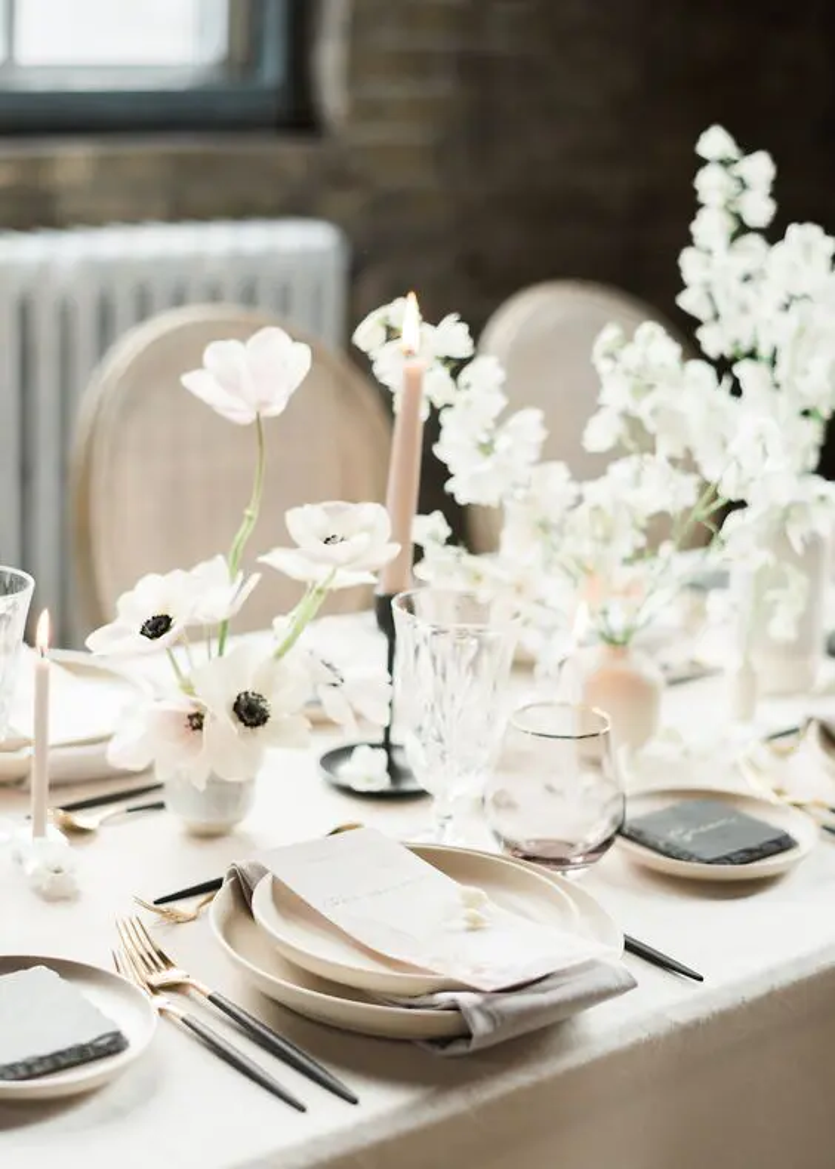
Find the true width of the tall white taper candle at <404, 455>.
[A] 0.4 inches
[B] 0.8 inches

[B] 0.8 inches

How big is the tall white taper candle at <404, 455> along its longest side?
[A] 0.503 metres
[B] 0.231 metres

[B] 0.231 metres

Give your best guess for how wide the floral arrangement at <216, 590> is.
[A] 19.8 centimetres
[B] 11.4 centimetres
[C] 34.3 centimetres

[A] 19.8 centimetres

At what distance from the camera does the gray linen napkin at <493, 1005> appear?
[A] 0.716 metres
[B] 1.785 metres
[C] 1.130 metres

[B] 1.785 metres

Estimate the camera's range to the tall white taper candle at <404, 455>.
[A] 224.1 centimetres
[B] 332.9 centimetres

[A] 224.1 centimetres

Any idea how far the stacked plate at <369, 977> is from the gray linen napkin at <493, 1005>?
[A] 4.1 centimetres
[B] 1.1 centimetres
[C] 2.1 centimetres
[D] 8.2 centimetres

[D] 8.2 centimetres

